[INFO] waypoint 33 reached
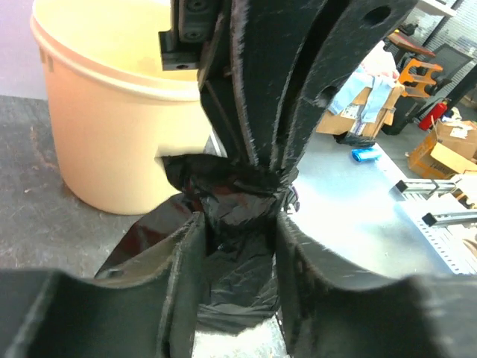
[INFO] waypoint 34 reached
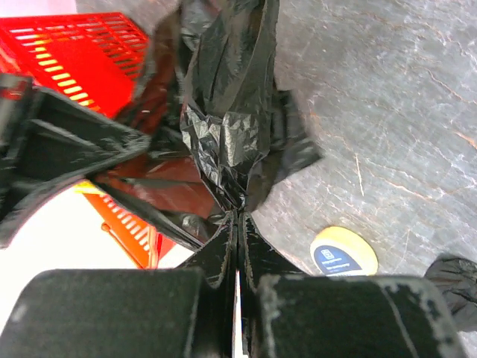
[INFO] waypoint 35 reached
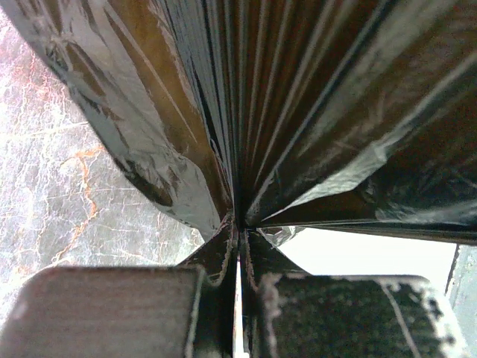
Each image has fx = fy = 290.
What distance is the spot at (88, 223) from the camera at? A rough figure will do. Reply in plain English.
From the lens, the spot at (88, 223) is about 179 mm away.
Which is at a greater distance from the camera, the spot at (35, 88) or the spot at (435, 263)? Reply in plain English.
Of the pair the spot at (35, 88) and the spot at (435, 263), the one farther out is the spot at (435, 263).
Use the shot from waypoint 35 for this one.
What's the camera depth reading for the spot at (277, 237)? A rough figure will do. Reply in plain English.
The spot at (277, 237) sits 210 mm from the camera.
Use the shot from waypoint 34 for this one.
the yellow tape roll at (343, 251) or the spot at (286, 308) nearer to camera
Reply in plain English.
When the yellow tape roll at (343, 251) and the spot at (286, 308) are compared by distance to the camera, the closer is the spot at (286, 308).
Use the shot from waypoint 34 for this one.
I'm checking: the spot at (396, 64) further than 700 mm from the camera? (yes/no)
No
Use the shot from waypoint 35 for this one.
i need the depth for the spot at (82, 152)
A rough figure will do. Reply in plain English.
The distance between the camera and the spot at (82, 152) comes out to 180 mm.
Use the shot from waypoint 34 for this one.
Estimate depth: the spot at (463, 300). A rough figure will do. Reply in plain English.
Seen from the camera, the spot at (463, 300) lies at a depth of 386 mm.
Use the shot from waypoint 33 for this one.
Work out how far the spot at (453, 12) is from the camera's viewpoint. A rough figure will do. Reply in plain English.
Along the camera's viewing axis, the spot at (453, 12) is 3099 mm out.
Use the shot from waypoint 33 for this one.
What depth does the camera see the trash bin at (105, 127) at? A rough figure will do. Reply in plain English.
The distance between the lens and the trash bin at (105, 127) is 318 mm.
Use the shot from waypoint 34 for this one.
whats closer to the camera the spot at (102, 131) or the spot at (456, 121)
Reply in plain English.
Of the spot at (102, 131) and the spot at (456, 121), the shallower in depth is the spot at (102, 131).
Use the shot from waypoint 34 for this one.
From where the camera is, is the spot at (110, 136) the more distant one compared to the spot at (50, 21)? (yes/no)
No
